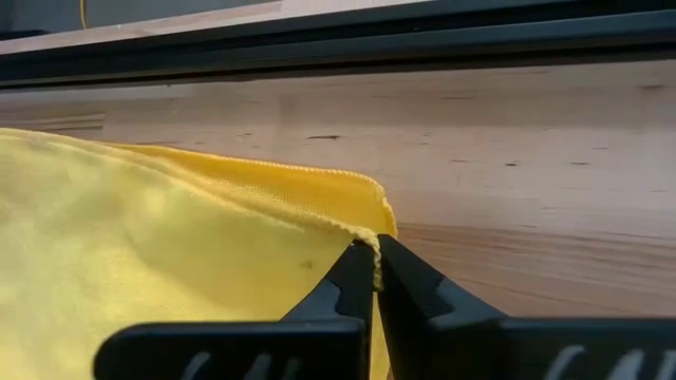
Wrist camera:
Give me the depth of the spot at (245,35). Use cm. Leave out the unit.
17.2

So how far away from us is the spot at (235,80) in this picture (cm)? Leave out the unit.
19.2

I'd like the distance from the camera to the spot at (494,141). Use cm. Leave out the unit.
13.9

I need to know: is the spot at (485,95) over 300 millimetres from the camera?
Nope

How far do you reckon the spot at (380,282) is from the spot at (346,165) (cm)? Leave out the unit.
8.1

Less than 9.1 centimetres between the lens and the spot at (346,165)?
Nope

